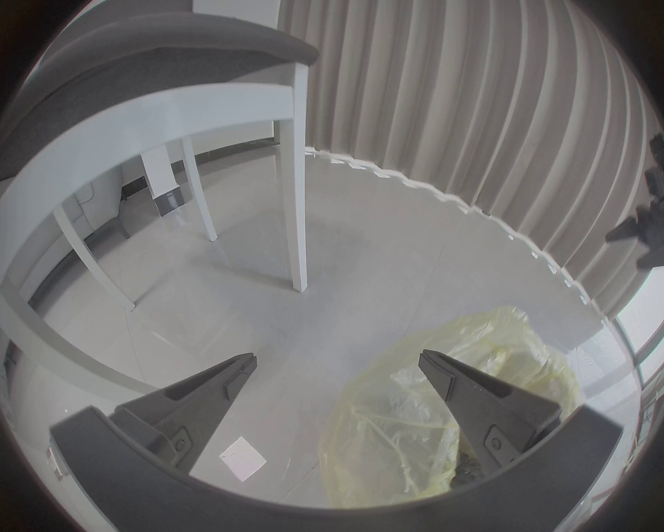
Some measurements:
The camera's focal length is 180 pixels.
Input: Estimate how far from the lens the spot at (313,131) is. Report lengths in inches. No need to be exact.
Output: Around 52 inches.
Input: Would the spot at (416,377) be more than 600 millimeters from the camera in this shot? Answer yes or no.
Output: no
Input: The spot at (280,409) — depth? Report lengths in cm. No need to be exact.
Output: Its depth is about 26 centimeters.
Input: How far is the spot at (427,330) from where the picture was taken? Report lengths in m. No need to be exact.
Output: About 0.38 meters.
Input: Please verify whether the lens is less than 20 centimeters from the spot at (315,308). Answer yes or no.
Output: no
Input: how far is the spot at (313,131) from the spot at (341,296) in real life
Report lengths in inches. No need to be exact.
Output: It's about 60 inches.
